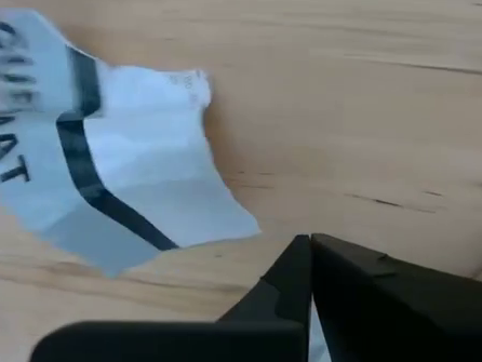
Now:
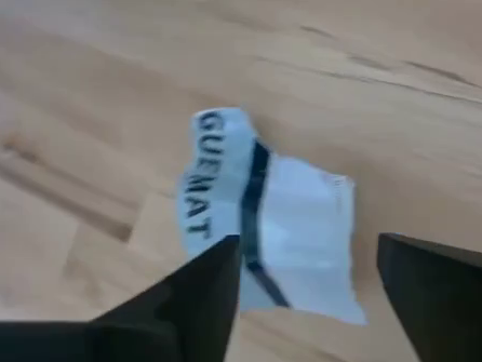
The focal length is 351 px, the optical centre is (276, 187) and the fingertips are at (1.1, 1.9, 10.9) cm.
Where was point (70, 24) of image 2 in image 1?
out of view
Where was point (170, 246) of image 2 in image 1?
out of view
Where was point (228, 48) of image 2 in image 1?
out of view
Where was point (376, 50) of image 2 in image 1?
out of view
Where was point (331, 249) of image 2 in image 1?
[184, 152]
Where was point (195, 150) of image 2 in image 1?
out of view
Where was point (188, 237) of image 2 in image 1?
[3, 187]
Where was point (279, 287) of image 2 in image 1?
[142, 218]
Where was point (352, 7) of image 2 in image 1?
out of view
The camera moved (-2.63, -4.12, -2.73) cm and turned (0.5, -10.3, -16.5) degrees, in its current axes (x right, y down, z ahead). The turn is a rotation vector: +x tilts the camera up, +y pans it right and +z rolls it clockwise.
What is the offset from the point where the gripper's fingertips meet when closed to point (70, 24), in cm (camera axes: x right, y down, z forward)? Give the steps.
Match in image 1: out of view, so can't triangulate
Estimated depth ≈ 18.7 cm
Right of the camera ≈ -11.1 cm
Down from the camera ≈ -8.8 cm
From the fingertips = (right, down, depth) − fingertips = (-11.1, -8.8, 18.7) − (1.1, 1.9, 10.9) = (-12.2, -10.7, 7.8) cm
Would the fingertips close on that exact spot? no
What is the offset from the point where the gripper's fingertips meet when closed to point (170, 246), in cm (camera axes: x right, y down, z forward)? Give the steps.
Match in image 1: out of view, so can't triangulate
Estimated depth ≈ 17.6 cm
Right of the camera = (x − centre x) × depth / focal length = (170 − 276) × 17.6 / 351 = -5.3 cm
Down from the camera = (y − centre y) × depth / focal length = (246 − 187) × 17.6 / 351 = 3.0 cm
From the fingertips = (right, down, depth) − fingertips = (-5.3, 3.0, 17.6) − (1.1, 1.9, 10.9) = (-6.4, 1.1, 6.7) cm
Would the fingertips close on that exact spot? no
